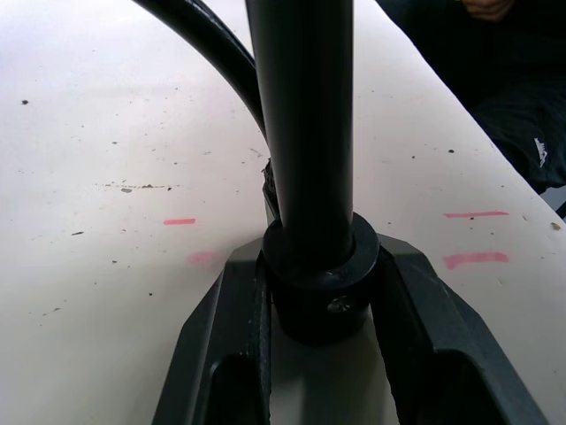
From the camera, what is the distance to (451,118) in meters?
0.177

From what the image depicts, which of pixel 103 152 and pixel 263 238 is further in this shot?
pixel 103 152

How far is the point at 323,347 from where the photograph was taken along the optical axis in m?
0.090

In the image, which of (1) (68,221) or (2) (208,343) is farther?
(1) (68,221)

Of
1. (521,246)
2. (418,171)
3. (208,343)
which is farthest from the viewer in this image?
(418,171)

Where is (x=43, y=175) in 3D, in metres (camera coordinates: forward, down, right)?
(0.146, -0.016, -0.102)

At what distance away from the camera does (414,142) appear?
0.536ft

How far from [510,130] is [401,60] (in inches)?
16.18

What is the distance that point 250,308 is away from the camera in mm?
64

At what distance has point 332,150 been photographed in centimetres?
6.1

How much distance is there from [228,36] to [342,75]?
0.030 meters

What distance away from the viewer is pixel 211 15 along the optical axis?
7.1 cm

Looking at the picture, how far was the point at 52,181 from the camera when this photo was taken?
0.143m

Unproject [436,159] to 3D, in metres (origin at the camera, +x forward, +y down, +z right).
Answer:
(0.153, -0.023, 0.067)

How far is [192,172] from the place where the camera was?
0.144 metres

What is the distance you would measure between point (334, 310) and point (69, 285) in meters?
0.085

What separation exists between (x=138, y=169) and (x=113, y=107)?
5.9cm

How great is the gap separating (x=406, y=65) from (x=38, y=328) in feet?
0.758

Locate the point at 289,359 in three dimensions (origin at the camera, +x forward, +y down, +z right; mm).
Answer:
(89, 38, 1)

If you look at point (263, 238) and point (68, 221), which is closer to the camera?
point (263, 238)

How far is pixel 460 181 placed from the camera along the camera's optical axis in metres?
0.142

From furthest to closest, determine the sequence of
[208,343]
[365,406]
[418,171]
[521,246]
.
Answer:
[418,171] → [521,246] → [365,406] → [208,343]
